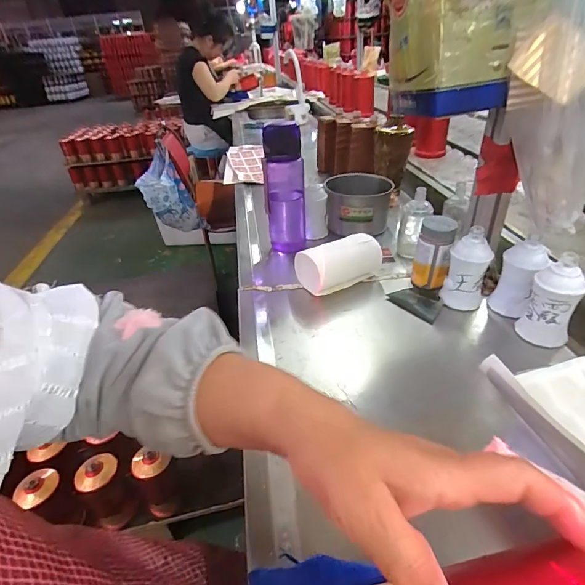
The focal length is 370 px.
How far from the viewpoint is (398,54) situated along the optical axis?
0.464 metres

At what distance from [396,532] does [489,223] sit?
52.7 centimetres

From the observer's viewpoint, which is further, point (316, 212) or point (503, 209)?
point (316, 212)

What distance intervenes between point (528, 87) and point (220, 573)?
2.028 ft

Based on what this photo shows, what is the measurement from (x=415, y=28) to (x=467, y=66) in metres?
0.073

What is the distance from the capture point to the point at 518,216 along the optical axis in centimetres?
75.5

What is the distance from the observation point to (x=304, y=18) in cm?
182.7

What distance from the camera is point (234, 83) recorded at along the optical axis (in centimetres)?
252.3

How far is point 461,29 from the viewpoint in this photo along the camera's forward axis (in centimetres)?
38.7

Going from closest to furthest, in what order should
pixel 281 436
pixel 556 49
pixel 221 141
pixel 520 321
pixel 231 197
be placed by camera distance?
pixel 281 436
pixel 556 49
pixel 520 321
pixel 231 197
pixel 221 141

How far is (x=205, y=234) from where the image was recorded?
225.8 cm

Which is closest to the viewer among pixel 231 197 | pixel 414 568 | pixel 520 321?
pixel 414 568

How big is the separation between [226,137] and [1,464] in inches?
110.77

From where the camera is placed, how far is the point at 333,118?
42.13 inches

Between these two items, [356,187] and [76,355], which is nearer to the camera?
[76,355]

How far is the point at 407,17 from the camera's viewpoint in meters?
0.417

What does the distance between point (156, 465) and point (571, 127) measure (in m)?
0.914

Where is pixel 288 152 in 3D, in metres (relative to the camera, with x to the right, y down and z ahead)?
(-0.007, -0.231, 0.614)

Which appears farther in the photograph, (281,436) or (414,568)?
(281,436)

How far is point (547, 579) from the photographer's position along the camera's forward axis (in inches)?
6.78

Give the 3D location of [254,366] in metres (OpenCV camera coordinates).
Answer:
(-0.025, 0.049, 0.246)

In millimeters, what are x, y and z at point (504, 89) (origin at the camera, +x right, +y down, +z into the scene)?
(234, -224, 412)

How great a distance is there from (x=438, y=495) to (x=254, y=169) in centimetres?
106.2
